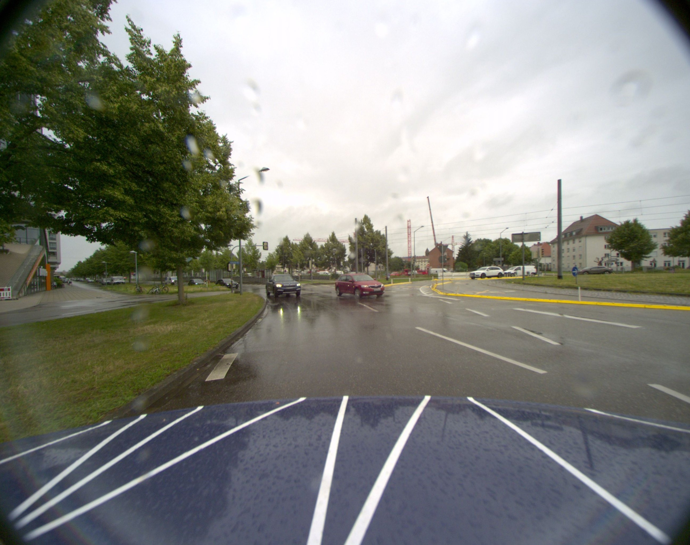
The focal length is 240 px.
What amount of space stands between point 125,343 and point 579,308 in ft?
45.7

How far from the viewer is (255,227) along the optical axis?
13601 millimetres

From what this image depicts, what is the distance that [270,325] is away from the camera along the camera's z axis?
798cm

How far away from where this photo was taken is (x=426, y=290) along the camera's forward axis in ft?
55.0

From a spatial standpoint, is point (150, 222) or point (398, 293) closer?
point (150, 222)

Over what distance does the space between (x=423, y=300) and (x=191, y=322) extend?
10.1 metres

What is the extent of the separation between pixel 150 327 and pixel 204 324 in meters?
2.16

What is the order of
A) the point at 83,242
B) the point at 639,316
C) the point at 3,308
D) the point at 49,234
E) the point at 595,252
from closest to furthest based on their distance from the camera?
the point at 639,316, the point at 83,242, the point at 49,234, the point at 3,308, the point at 595,252

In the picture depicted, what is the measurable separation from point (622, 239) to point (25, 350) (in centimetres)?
8369

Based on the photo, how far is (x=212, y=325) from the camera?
26.1 ft

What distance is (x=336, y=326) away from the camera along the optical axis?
24.2ft

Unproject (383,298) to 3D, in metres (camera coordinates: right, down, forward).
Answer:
(2.17, 1.34, 14.00)

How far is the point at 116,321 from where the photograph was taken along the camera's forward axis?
10391 mm

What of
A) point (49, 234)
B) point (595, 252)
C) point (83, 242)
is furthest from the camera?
point (595, 252)

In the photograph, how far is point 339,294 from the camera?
16.1 metres

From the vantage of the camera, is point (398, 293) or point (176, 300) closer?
point (398, 293)

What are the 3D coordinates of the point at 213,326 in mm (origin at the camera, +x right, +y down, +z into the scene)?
(-4274, 1634, 7806)

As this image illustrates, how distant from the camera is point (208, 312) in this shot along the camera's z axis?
11.4 m

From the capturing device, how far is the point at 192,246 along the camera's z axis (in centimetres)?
1671

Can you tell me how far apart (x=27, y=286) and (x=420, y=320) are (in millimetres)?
36860

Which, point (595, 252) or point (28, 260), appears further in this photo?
point (595, 252)

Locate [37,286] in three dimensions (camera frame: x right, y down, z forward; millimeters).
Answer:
(-35096, 1263, 27491)

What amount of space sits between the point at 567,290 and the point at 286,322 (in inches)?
557
